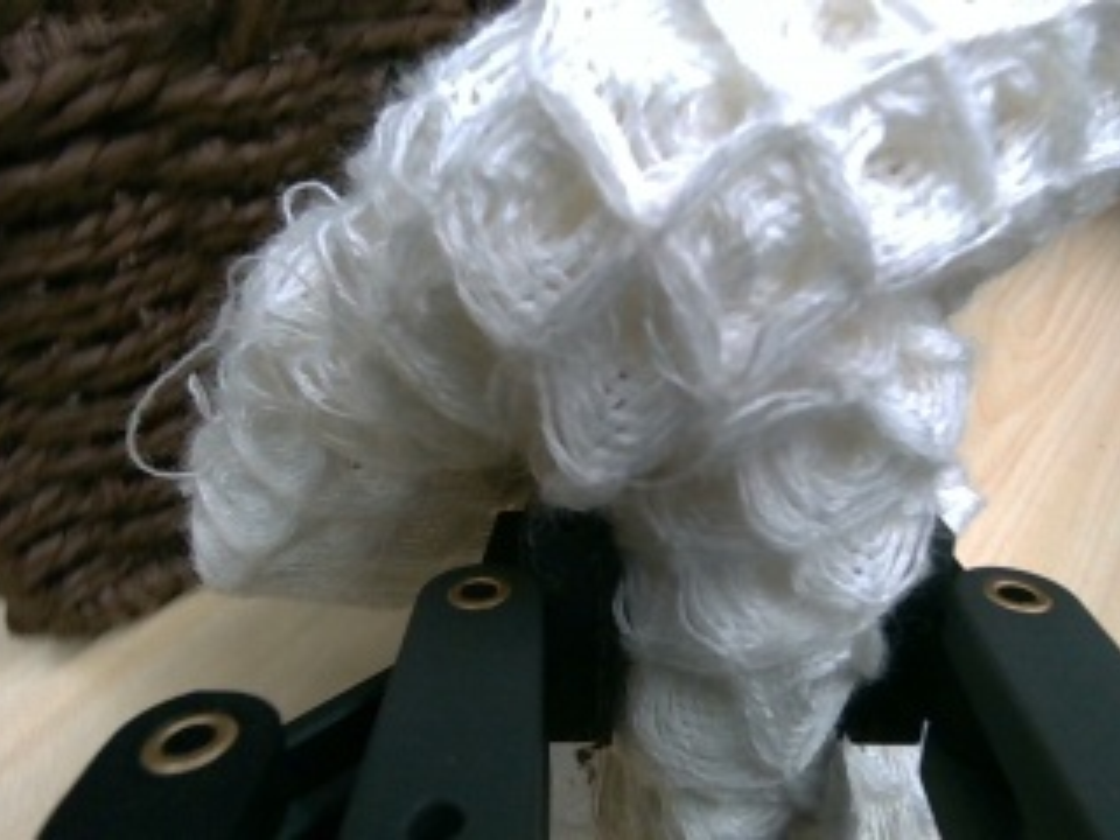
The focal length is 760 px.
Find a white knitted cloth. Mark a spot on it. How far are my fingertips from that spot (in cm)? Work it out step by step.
Where the fingertips would meet: pixel (698, 470), depth ≈ 11.4 cm
White knitted cloth: pixel (645, 253), depth ≈ 5.7 cm
Forward = object depth − fingertip depth = 5.7 − 11.4 = -5.7 cm
Right of the fingertips ≈ -0.9 cm
Down from the fingertips ≈ -2.0 cm
Straight-line distance = √(forward² + right² + down²) = √((-5.7)² + (-0.9)² + (-2.0)²) = 6.1 cm
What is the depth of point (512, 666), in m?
0.063
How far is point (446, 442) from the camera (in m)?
0.074
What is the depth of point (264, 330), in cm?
7.2
